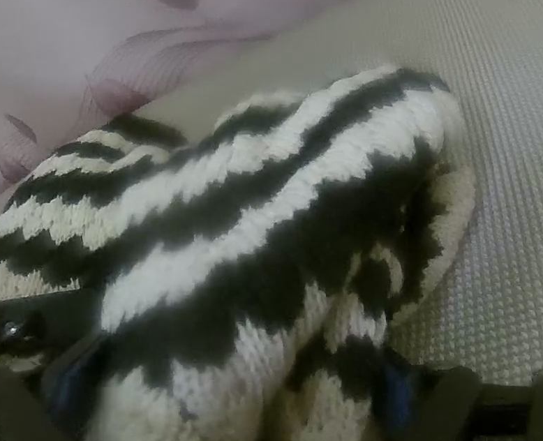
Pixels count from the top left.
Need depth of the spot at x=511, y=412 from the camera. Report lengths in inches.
3.0 in
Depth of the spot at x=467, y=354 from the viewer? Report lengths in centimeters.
14.5 cm
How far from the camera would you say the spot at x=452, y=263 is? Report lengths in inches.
6.8 in
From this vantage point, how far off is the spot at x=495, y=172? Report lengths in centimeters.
19.0 cm
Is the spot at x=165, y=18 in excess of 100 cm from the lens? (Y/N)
N
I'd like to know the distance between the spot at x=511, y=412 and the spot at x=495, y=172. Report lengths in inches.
5.2 in
